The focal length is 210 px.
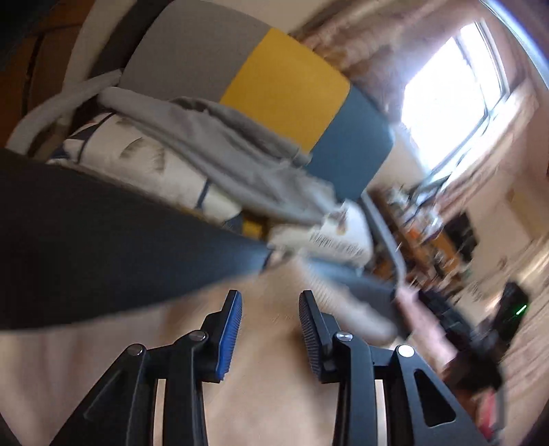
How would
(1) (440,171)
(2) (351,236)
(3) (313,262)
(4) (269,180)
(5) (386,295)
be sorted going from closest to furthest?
(3) (313,262)
(5) (386,295)
(4) (269,180)
(2) (351,236)
(1) (440,171)

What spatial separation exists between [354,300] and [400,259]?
583mm

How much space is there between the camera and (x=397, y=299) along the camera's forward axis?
0.46 meters

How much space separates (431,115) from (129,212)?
5.582 ft

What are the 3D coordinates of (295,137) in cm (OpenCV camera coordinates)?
(8.8, -36.3, 69.4)

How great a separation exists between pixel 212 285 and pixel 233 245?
67mm

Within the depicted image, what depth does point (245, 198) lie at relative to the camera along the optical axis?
1.683ft

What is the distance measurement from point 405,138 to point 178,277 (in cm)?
145.8

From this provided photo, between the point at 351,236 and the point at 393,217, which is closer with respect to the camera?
the point at 351,236

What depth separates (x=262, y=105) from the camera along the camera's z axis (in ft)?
1.96

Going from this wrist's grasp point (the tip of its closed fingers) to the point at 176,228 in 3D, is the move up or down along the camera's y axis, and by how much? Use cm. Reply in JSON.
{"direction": "up", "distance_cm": 4.6}

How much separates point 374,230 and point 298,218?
49.7 centimetres

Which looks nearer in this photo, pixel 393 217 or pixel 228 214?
pixel 228 214

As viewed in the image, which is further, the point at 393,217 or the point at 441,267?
the point at 441,267

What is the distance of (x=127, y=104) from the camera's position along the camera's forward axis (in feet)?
1.21

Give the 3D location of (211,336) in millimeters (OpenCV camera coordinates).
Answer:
(-24, 40, 76)

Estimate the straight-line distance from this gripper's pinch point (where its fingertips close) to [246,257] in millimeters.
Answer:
137

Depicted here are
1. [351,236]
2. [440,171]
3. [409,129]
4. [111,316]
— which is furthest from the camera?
[440,171]

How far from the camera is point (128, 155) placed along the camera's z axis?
13.89 inches

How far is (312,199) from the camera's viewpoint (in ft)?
2.07

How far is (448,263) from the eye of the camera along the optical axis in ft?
5.31

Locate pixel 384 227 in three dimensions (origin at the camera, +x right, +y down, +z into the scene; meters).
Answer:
(0.522, -0.049, 0.865)

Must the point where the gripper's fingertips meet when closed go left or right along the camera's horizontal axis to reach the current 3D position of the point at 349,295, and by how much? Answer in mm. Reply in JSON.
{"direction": "right", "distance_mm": 139}

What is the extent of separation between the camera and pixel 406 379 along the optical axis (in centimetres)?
4.7

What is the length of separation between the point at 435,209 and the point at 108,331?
6.208ft

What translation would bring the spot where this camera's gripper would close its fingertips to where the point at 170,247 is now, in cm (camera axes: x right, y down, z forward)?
(-10.7, -2.5, 7.5)

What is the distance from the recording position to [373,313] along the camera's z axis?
0.36 meters
